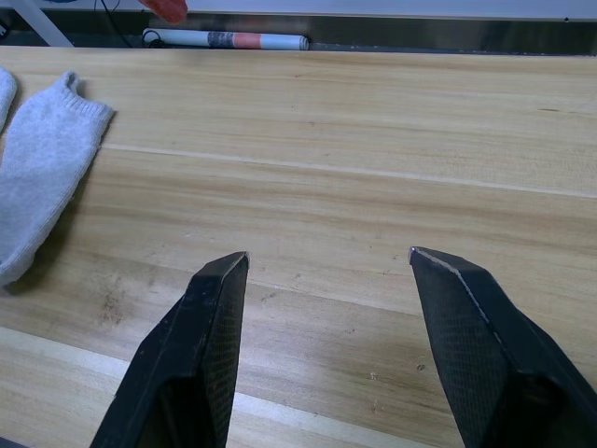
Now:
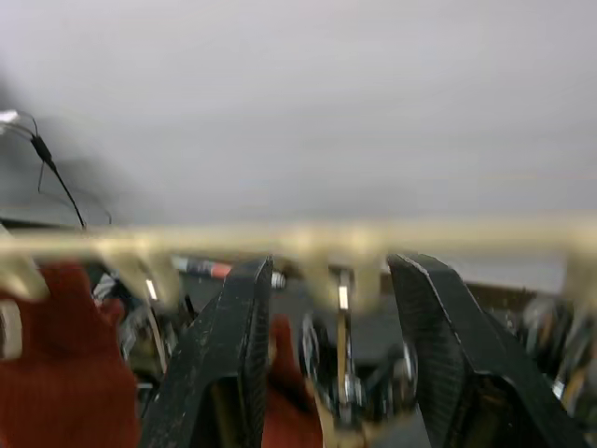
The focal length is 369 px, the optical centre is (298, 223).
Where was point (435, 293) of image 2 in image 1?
on the gripper
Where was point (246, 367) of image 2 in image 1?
on the gripper
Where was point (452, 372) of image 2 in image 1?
on the gripper
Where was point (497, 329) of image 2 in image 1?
on the gripper
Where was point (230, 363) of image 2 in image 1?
on the gripper
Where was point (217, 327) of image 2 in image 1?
on the gripper
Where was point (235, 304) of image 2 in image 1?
on the gripper
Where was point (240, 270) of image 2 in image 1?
on the gripper
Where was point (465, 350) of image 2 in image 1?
on the gripper
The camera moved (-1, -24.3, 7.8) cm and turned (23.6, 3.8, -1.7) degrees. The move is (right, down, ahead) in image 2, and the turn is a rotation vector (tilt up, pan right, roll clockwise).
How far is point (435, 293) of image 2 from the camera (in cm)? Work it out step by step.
Match in image 1: it moves with the camera, so can't triangulate
Estimated depth ≈ 7.3 cm
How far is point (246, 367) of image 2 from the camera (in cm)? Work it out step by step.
Match in image 1: it moves with the camera, so can't triangulate
Estimated depth ≈ 6.3 cm
